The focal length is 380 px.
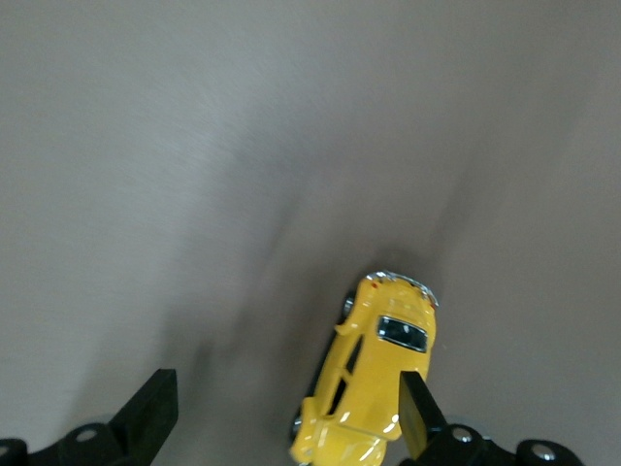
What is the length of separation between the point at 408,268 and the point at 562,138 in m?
0.110

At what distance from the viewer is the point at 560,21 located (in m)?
0.196

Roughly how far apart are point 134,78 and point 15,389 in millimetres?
162

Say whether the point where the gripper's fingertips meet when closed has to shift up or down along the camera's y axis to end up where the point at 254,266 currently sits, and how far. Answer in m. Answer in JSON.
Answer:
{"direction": "up", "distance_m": 0.047}

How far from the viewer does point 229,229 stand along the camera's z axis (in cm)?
18.7

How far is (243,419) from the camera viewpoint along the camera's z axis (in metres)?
0.199

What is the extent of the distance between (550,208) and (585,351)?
0.294 ft

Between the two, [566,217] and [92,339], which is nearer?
[92,339]

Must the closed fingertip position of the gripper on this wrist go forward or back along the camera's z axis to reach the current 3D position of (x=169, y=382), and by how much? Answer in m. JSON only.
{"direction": "back", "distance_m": 0.022}

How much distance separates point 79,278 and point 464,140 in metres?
0.206

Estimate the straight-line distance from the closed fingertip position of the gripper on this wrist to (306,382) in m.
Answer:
0.040

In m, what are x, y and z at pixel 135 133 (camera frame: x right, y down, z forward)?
(-0.084, -0.049, 0.177)

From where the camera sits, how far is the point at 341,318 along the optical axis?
0.652ft

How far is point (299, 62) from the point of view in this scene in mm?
182

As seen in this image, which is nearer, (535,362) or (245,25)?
(245,25)

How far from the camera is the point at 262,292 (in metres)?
0.193

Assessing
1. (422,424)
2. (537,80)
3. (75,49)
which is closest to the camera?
(422,424)

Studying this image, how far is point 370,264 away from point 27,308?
17.0 cm

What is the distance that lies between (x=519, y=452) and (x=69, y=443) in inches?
4.73

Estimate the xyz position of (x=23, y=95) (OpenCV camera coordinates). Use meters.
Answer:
(-0.132, -0.064, 0.169)

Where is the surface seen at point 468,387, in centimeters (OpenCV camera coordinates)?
(8.8, 8.6, 21.3)

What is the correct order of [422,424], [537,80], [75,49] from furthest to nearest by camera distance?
[537,80], [75,49], [422,424]

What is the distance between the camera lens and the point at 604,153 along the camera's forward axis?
0.208 m

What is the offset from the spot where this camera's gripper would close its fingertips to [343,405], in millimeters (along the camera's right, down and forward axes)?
(23, 11, -1)

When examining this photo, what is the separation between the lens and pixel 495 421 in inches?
8.58

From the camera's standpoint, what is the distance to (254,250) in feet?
0.623

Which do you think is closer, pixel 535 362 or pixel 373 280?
pixel 373 280
